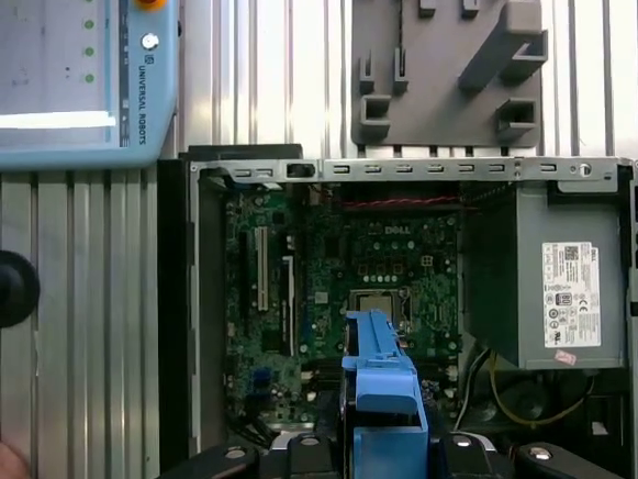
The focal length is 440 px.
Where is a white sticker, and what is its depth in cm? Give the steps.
Position in the image: (549, 280)
Endpoints: (570, 241), (572, 346)
Span in pixels = sqrt((572 - 570)^2 + (346 - 241)^2) = 105 px
Physical span: about 7.7 cm
Distance from the camera = focal length * physical span / span in pixels = 440 * 7.7 / 105 = 32.3 cm
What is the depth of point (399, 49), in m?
0.448
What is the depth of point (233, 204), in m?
0.456
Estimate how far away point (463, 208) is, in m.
0.452
